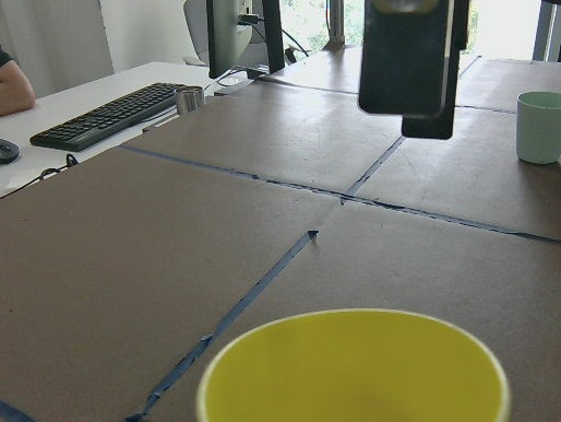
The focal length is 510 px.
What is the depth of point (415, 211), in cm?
59.2
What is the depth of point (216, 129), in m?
0.85
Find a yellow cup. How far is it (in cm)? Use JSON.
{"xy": [341, 385], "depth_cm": 15.5}
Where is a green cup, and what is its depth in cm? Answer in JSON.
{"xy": [545, 112], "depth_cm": 64.6}
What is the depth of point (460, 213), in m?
0.58
